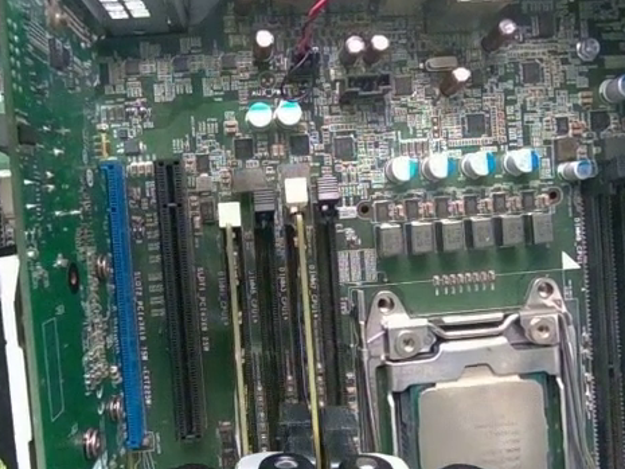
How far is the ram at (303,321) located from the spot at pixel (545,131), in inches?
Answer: ~4.2 in
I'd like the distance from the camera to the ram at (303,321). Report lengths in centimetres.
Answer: I'd estimate 17.3 cm.
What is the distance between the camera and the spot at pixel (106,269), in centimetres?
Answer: Approximately 15.1 cm.
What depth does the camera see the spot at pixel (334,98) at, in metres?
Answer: Depth: 0.179 m.
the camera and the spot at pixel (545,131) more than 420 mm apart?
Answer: No.
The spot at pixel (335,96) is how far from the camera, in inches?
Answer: 7.0 in, roughly.
